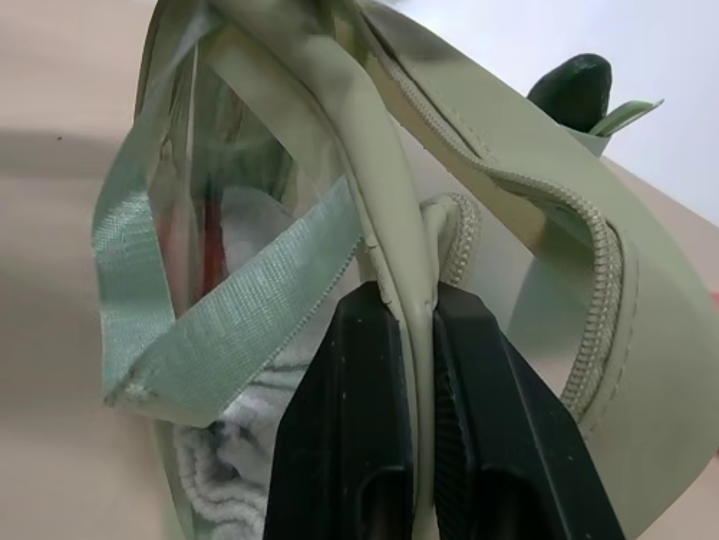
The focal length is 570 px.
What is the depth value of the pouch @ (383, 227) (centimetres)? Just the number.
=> 8.9
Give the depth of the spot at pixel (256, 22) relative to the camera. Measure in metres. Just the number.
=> 0.129
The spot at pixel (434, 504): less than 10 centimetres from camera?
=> Yep.
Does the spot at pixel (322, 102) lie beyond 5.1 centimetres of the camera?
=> Yep.
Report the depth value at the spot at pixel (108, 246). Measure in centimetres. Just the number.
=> 15.7
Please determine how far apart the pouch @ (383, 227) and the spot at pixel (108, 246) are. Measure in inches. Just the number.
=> 4.0
